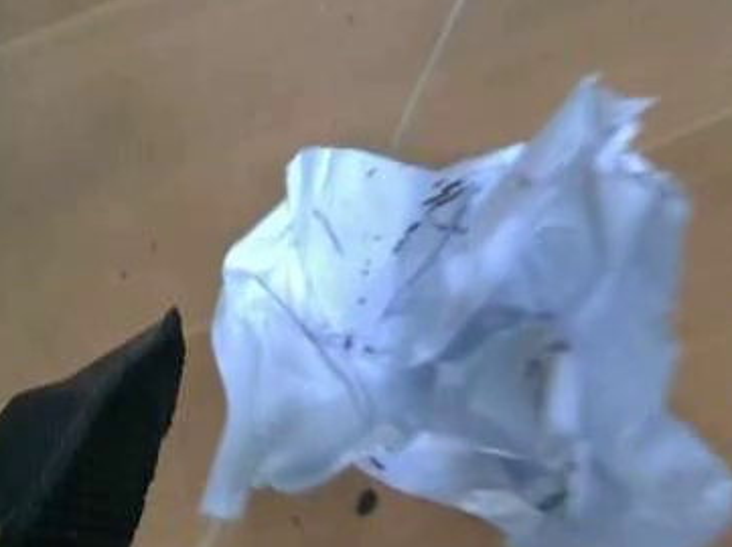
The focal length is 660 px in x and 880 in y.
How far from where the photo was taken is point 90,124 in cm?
28.9

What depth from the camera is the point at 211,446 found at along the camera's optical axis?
226 mm

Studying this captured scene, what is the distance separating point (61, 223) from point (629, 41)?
23.7cm

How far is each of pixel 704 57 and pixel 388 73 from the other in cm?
12.8

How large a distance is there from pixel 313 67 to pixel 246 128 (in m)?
0.035

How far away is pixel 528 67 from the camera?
27.2 centimetres

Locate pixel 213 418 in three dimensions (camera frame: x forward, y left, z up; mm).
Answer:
(230, 53, -38)

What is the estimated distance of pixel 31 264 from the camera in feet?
0.872

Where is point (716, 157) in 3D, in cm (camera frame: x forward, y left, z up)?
(24.5, -13.3, 3.3)

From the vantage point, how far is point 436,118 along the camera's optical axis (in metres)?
0.268

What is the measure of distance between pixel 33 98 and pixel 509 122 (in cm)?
20.7

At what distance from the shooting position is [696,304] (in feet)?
0.733

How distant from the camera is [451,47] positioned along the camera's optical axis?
281 millimetres

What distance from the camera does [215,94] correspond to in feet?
0.941

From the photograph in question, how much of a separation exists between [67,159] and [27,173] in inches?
0.69

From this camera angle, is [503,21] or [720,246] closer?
[720,246]

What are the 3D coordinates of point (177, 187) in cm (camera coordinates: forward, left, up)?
(27.1, 7.6, 2.6)

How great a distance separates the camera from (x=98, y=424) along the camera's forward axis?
8.9 centimetres

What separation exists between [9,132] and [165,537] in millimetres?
160

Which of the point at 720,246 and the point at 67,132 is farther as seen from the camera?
the point at 67,132
